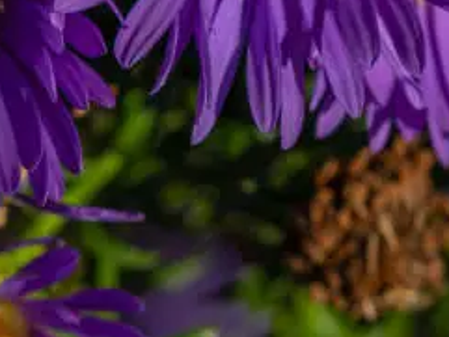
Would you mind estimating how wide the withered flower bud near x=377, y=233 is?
0.011 metres, roughly.
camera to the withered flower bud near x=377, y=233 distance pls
About 0.132 metres.
